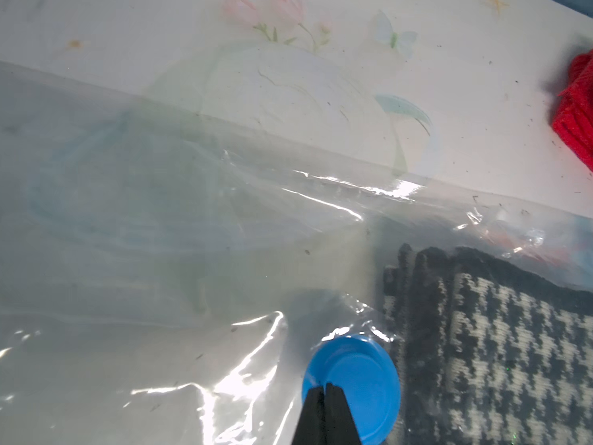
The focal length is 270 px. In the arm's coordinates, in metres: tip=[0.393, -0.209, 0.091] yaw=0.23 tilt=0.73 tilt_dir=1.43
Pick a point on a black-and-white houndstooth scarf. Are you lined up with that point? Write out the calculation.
Black-and-white houndstooth scarf: at (505, 345)
Where the gripper would land if lowered straight down: (311, 365)
Offset right in the image ~ 0.133 m
Offset up in the image ~ -0.003 m
Image right, in the arm's axes = (cos(yaw), sin(yaw)) = (cos(0.23), sin(0.23)) = (0.974, 0.228)
Image up, in the arm's axes = (-sin(yaw), cos(yaw)) = (-0.228, 0.974)
Move = offset right * image right + offset up * image up = 0.133 * (0.974, 0.228) + (-0.003) * (-0.228, 0.974) = (0.130, 0.027) m
Target = tip + move = (0.393, -0.209) + (0.130, 0.027) = (0.523, -0.182) m
Length of the move = sqrt(0.130**2 + 0.027**2) = 0.133 m
Lined up (within 0.02 m)? 0.133 >= 0.02, so no
